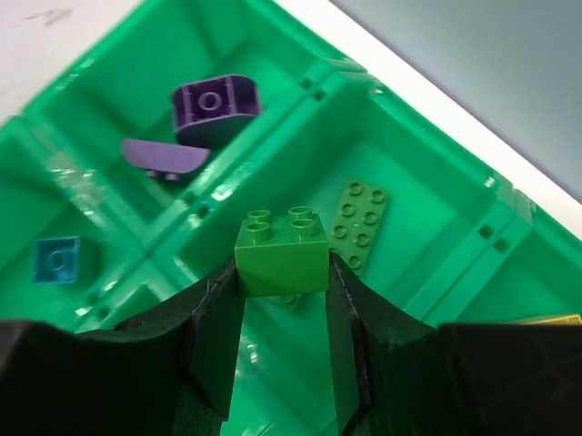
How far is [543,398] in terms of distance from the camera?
1.16 inches

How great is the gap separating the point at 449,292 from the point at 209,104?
7.44 inches

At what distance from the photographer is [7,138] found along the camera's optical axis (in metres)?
0.20

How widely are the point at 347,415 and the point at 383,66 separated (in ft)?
0.89

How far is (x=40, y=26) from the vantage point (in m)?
0.31

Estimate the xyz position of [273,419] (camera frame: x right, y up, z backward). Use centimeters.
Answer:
(-1.1, -9.3, -16.2)

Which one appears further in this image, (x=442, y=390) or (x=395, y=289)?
(x=395, y=289)

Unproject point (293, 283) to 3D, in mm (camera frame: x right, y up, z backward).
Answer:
(-2, -23, -123)

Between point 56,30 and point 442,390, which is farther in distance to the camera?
point 56,30

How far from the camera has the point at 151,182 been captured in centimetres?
26.0

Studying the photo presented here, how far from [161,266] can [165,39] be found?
15.6cm

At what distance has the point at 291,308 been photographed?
238 mm

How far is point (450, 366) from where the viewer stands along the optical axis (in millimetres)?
32

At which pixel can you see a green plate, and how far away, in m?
[361,222], 0.245 m

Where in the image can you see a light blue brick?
(59, 261)

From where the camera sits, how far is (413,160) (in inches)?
9.60

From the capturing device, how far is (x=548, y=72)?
0.26 meters

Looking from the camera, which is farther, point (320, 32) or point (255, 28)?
point (320, 32)

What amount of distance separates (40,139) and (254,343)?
166mm

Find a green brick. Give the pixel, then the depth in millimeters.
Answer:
[282,250], 119 millimeters
